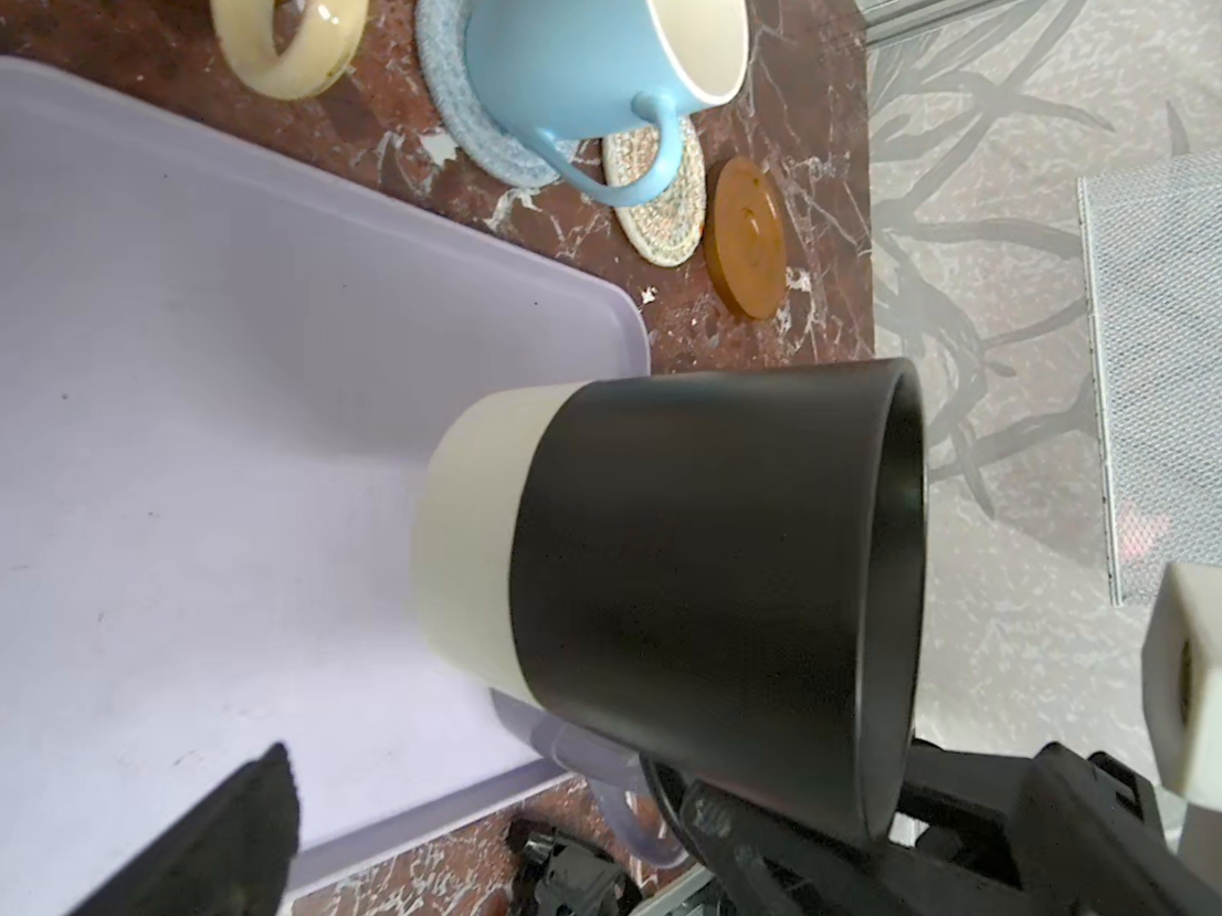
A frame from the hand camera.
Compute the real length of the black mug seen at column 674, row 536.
12.4 centimeters.
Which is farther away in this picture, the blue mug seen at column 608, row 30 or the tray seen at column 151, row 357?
The blue mug.
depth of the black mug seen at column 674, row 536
13.4 centimeters.
